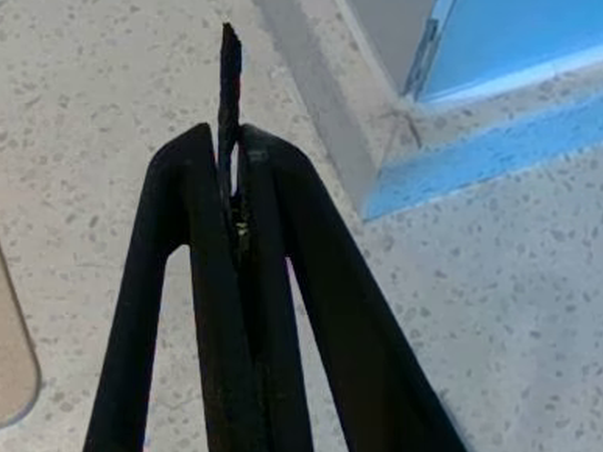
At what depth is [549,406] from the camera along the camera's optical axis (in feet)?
1.111

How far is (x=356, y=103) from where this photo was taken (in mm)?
327

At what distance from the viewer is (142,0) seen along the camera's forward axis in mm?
382

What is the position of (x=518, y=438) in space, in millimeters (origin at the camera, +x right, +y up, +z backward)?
(66, -67, -333)

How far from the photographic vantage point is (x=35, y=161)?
350 millimetres

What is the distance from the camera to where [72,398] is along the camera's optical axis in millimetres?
320

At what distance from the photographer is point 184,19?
38.1 centimetres

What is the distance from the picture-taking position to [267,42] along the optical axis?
1.234 ft

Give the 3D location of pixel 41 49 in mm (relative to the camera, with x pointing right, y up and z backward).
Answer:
(-99, 67, -369)

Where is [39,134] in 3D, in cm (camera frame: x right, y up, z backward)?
(-9.6, 3.3, -35.5)

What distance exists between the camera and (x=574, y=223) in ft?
1.196

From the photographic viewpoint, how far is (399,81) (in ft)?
1.050
